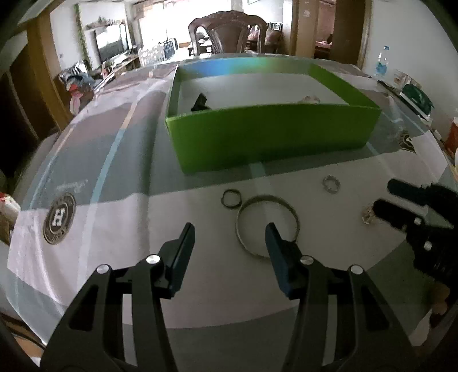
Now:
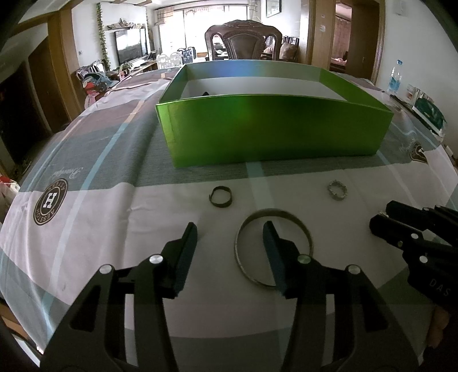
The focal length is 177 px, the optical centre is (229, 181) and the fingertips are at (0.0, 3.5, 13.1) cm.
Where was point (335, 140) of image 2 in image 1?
[327, 138]
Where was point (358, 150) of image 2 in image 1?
[349, 145]
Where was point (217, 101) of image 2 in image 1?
[222, 114]
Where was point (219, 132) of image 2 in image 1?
[224, 141]
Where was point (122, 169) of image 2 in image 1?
[130, 179]
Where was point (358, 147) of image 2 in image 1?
[349, 142]
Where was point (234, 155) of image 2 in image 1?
[237, 158]
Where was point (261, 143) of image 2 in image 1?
[262, 147]
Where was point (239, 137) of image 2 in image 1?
[242, 143]
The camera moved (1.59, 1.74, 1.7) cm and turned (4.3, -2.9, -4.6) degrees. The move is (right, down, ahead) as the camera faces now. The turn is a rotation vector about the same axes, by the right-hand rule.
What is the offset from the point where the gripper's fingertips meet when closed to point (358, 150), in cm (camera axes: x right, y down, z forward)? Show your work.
In image 1: (349, 145)
Lens distortion: noticeable, but triangulation still works here
Corrected for the turn = (349, 145) rotated by (-4.3, 2.9, 4.6) degrees = (363, 168)
Shift in y = 168 - 150 = 18 px
Pixels from centre = 168 - 181 = -13 px
Depth = (focal length · move down - pixels from centre · move ahead) / shift = (177 · 1.74 - (-13) · 1.7) / 18 = (307.98 - (-22.1)) / 18 = 330.08 / 18 = 18.3 cm
Right of the camera ≈ 16.9 cm
Down from the camera ≈ -4.0 cm
From the fingertips = (right, down, depth) - fingertips = (16.9, -4.0, 18.3) - (0.0, 3.5, 13.1) = (16.9, -7.5, 5.2) cm
Between the fingers? no
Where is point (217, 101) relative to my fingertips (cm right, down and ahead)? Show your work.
In image 1: (222, 114)
Lens distortion: too large to triangulate
Depth ≈ 13.0 cm
Right of the camera ≈ -0.9 cm
Down from the camera ≈ -6.3 cm
From the fingertips = (right, down, depth) - fingertips = (-0.9, -6.3, 13.0) - (0.0, 3.5, 13.1) = (-0.9, -9.8, -0.1) cm
Between the fingers? no
